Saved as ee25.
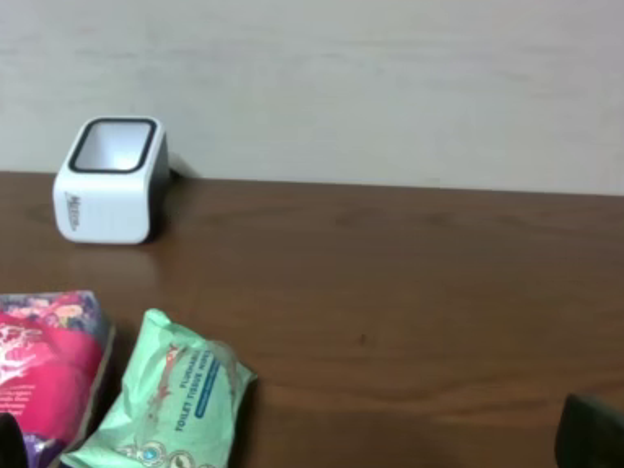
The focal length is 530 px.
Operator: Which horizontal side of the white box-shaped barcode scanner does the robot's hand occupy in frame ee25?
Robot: right
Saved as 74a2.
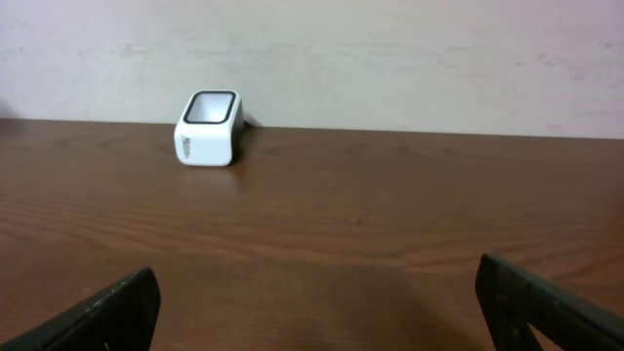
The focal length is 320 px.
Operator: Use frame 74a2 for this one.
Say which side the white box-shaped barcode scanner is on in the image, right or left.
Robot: left
